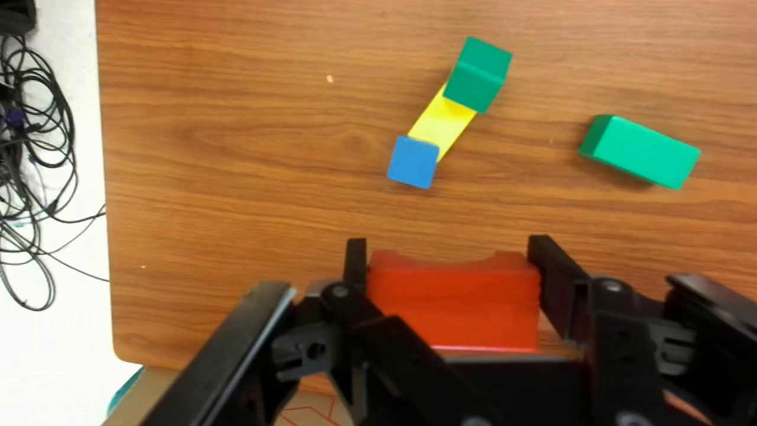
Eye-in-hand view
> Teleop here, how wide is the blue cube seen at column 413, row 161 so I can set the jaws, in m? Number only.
0.029
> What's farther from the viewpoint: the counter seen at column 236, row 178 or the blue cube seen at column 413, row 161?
counter
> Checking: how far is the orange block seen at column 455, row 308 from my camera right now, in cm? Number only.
15.3
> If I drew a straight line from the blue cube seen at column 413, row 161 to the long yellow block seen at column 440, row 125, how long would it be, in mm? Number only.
43
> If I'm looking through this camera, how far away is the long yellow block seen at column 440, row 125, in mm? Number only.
308
